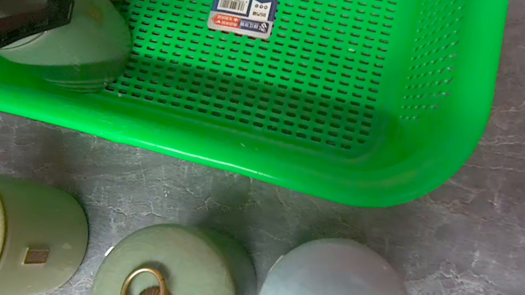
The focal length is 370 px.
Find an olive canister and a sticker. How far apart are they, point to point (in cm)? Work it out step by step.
Olive canister: at (172, 275), depth ≈ 19.2 cm
Sticker: at (242, 14), depth ≈ 31.6 cm
Gap in the image plane ≈ 17.5 cm
Depth gap = 31.6 − 19.2 = 12.4 cm
Straight-line distance = √(gap in the image plane² + depth gap²) = √(17.5² + 12.4²) = 21.4 cm
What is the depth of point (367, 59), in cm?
30.0
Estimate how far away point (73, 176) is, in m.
0.31
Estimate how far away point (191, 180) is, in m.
0.30
